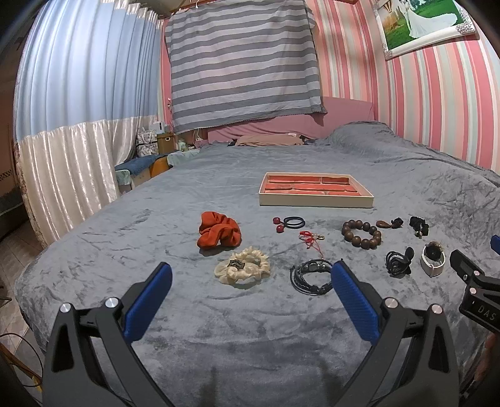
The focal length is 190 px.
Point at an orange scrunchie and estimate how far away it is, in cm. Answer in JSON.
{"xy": [216, 228], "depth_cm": 34.7}
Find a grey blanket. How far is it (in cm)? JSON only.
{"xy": [264, 344], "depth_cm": 17.2}
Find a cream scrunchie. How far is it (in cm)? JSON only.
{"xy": [252, 255], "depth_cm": 30.3}
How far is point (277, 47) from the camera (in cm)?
158.7
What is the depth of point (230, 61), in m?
1.72
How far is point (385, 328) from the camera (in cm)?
4.7
